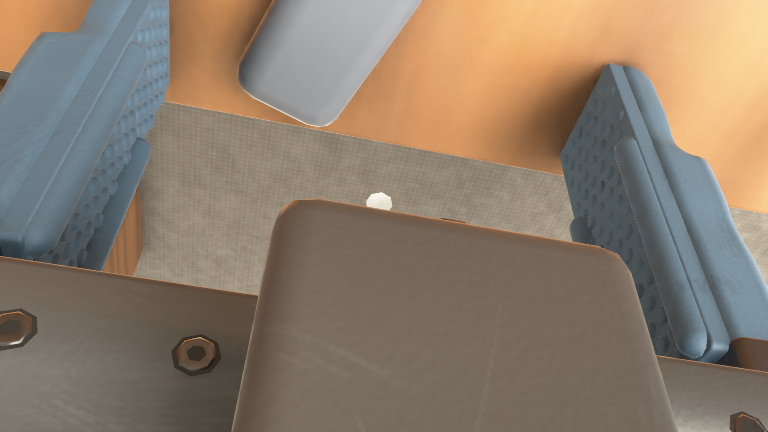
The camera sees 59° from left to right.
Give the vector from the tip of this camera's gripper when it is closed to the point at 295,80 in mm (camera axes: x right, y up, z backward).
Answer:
(-18, -4, 12)

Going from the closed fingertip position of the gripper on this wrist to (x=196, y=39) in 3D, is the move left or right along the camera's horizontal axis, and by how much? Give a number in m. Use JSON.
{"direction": "left", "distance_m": 0.041}

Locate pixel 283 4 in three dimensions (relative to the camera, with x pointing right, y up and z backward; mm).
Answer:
(-20, 41, -133)

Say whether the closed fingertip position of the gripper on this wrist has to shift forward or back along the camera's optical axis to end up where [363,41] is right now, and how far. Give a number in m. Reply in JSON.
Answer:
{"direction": "back", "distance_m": 0.019}

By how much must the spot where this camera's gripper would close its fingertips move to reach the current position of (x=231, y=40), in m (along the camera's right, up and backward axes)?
(-0.033, 0.006, 0.005)

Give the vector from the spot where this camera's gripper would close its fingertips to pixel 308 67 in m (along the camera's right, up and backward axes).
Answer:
(-0.015, -0.002, 0.014)

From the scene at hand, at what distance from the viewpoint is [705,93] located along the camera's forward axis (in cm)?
15.6

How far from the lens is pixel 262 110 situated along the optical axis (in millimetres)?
163

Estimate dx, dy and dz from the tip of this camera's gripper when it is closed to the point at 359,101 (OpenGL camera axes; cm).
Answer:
(-0.6, -0.6, -0.6)

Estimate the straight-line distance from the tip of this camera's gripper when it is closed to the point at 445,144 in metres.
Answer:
0.026

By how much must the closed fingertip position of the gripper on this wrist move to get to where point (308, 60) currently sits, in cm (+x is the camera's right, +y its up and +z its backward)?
(-1.5, -0.1, 1.6)

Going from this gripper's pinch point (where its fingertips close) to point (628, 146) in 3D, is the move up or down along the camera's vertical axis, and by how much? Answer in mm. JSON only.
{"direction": "down", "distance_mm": 19}

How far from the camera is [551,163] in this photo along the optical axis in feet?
0.566

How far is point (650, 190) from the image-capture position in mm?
122

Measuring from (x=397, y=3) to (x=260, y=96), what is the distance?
3.7cm

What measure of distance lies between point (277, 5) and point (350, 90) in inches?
0.91

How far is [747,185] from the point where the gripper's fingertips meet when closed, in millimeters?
99

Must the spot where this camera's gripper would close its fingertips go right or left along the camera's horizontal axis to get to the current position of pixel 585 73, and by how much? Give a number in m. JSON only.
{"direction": "right", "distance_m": 0.045}

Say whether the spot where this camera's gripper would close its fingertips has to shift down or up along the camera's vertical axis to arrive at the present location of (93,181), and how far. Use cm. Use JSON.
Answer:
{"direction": "down", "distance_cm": 2.7}

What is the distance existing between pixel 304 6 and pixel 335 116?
2.8cm
